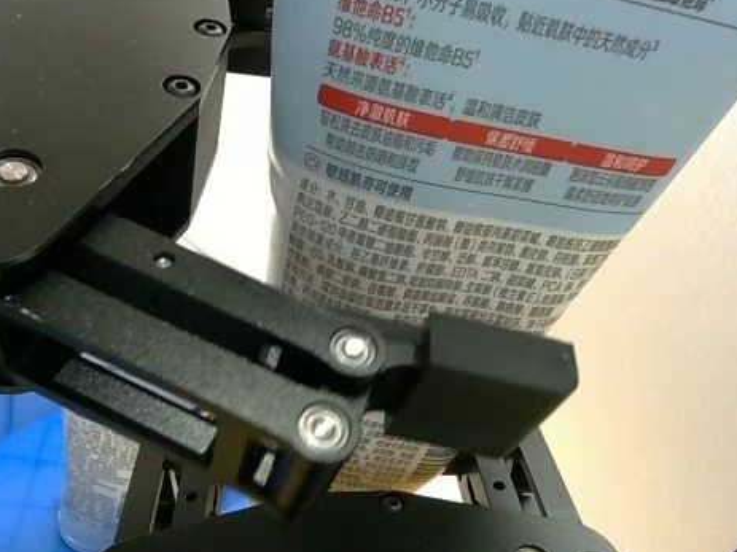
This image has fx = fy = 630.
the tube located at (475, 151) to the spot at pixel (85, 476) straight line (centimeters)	29.8
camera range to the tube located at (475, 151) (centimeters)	9.2
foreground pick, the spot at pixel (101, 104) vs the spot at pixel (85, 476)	spot at pixel (101, 104)
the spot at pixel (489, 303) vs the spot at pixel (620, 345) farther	spot at pixel (620, 345)
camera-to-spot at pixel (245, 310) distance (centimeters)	7.4
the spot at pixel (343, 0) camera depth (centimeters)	8.0
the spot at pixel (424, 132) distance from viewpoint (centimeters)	9.0
